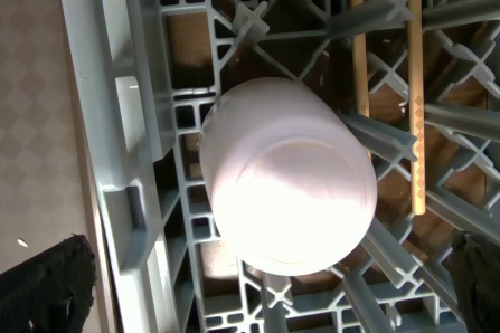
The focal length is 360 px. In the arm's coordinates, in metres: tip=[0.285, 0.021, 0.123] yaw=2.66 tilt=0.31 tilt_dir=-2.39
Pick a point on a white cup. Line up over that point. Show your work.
White cup: at (288, 171)
Going straight down, the gripper lands at: (255, 228)
Error right in the image ≈ 0.010 m
Error up in the image ≈ 0.019 m
Image right, in the arm's axes = (cos(yaw), sin(yaw)) = (cos(2.66), sin(2.66)) = (-0.886, 0.463)
Image up, in the arm's axes = (-sin(yaw), cos(yaw)) = (-0.463, -0.886)
Move = error right * image right + error up * image up = 0.010 * (-0.886, 0.463) + 0.019 * (-0.463, -0.886) = (-0.018, -0.012) m
Goal = tip + move = (0.285, 0.021) + (-0.018, -0.012) = (0.267, 0.009) m
Distance to move = sqrt((-0.018)^2 + (-0.012)^2) = 0.022 m
Already lined up (within 0.02 m)? 0.022 >= 0.02, so no
